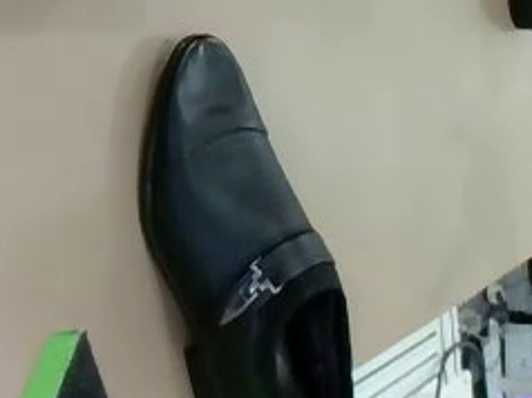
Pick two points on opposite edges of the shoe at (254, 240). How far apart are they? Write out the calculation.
Real size ≈ 9.9 cm
Edge pixels: (160, 271), (309, 223)
Size in pixels = √((309 - 160)² + (271 - 223)²) = 157 px
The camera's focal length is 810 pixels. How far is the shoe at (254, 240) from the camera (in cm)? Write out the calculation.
Depth = focal length · real size / size in pixels = 810 · 9.9 / 157 = 51.1 cm
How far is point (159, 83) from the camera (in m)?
0.519
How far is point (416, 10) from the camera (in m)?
0.779
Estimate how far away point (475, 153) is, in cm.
86.2
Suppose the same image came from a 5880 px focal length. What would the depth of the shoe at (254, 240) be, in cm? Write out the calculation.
Depth = focal length · real size / size in pixels = 5880 · 9.9 / 157 = 370.8 cm
